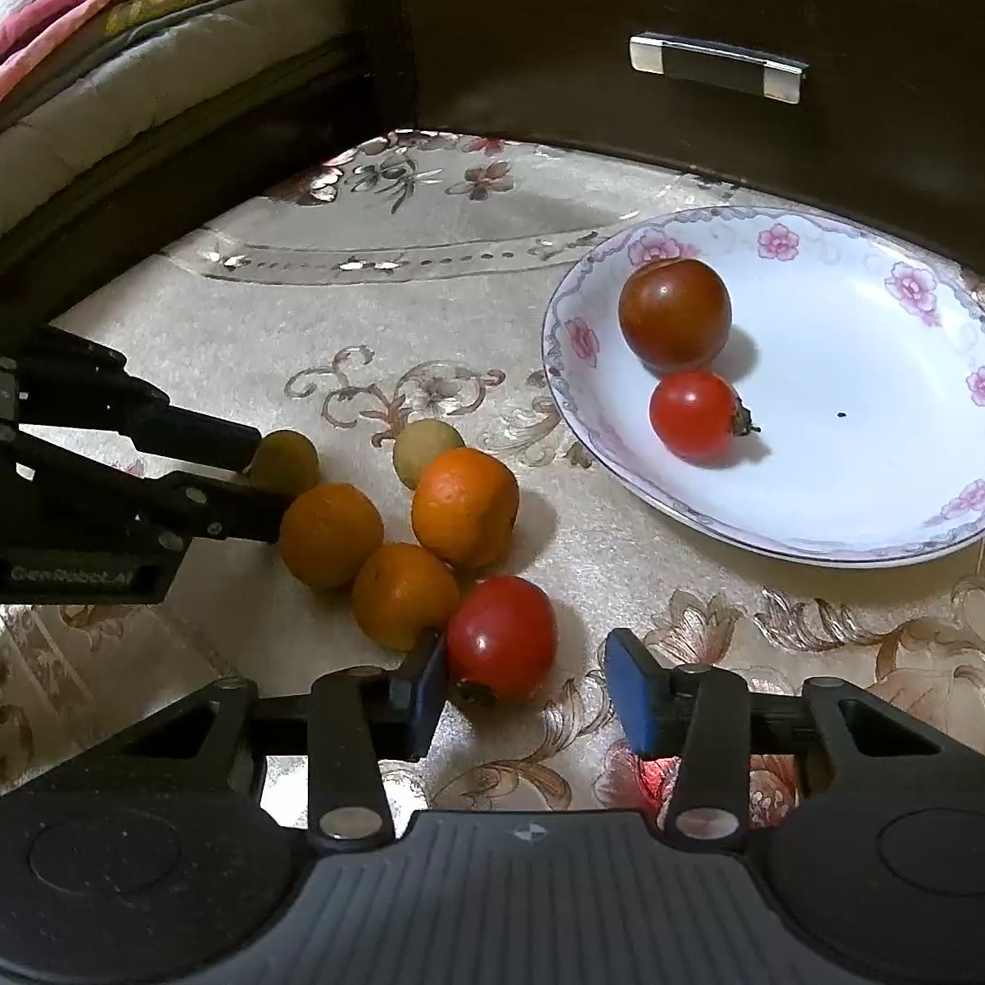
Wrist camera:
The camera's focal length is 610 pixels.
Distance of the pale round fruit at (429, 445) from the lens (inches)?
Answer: Roughly 7.6 inches.
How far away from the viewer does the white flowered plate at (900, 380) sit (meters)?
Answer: 0.201 meters, roughly.
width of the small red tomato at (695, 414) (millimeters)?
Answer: Maybe 28 millimeters.
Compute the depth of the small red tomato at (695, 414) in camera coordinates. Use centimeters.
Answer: Maybe 17.8 centimeters.
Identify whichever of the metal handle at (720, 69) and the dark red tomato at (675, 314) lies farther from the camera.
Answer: The metal handle, by depth.
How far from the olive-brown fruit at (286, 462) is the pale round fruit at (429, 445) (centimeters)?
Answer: It's about 5.3 centimeters.
